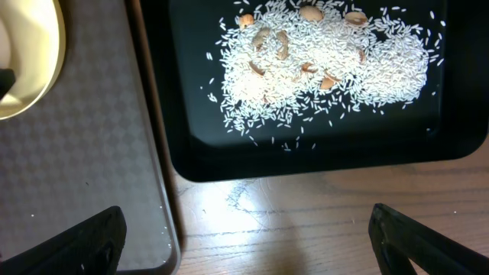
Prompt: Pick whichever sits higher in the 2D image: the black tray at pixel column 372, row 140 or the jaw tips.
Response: the black tray at pixel column 372, row 140

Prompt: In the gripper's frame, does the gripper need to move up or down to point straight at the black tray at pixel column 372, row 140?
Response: down

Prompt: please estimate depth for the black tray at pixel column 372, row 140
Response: 25.0 cm

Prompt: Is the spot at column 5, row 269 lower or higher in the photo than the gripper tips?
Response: lower

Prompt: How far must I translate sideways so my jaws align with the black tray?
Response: 13.1 cm to the right

